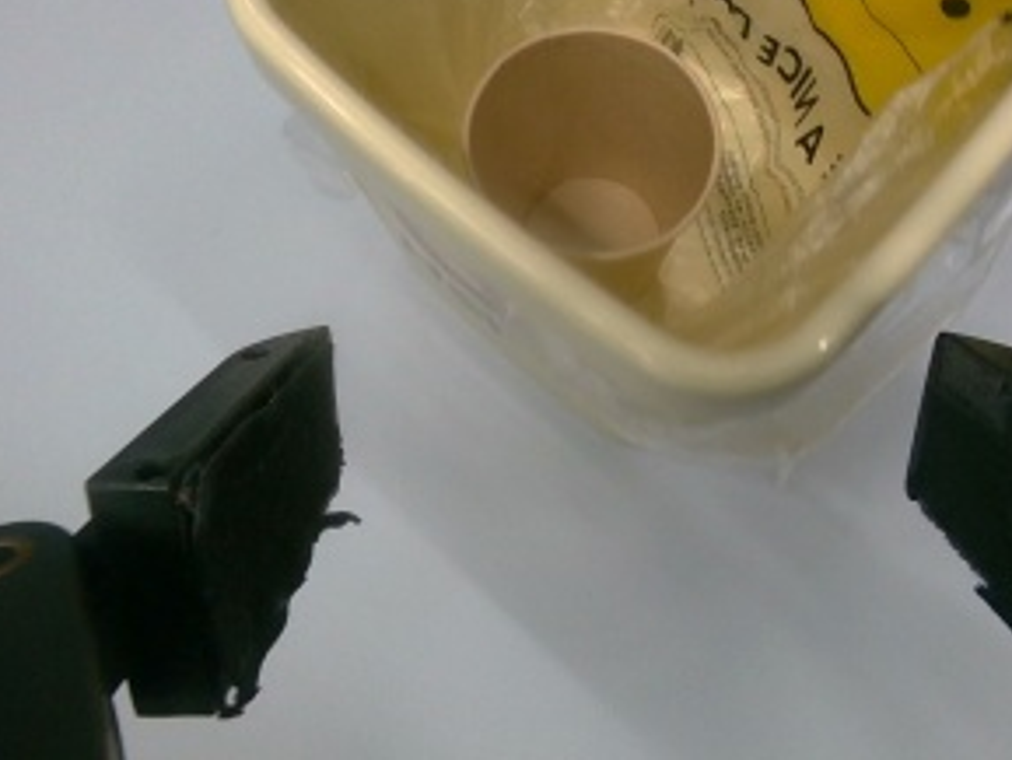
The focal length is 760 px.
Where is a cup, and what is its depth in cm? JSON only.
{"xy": [593, 145], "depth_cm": 27.2}
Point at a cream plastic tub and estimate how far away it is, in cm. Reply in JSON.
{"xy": [509, 250], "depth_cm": 14.1}
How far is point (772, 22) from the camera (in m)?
0.262
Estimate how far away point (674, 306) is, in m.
0.285
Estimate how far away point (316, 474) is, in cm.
8.8
